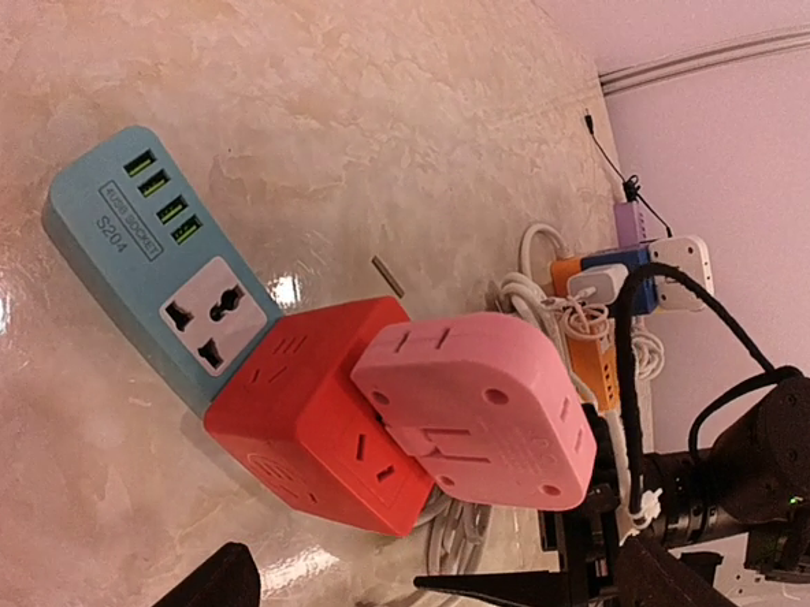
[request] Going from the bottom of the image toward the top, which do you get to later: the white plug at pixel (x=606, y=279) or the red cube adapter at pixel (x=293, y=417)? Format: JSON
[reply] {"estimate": "the white plug"}
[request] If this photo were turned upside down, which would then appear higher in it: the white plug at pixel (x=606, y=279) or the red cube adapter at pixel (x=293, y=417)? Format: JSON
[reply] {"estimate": "the red cube adapter"}
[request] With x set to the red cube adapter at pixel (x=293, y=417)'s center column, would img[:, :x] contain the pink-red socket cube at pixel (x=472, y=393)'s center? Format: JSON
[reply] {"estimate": "no"}
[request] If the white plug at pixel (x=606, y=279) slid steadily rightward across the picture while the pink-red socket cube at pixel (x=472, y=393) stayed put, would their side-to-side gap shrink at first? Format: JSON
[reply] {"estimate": "no"}
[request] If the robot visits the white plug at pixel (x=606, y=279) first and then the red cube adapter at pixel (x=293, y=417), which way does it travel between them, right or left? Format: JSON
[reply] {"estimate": "left"}
